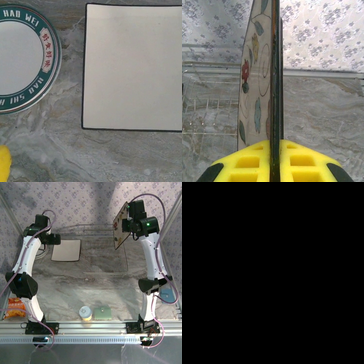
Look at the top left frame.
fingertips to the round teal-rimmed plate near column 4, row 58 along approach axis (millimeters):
249
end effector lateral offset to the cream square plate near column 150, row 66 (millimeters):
right: 79
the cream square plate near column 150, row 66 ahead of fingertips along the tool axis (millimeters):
254
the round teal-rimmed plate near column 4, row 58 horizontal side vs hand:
left
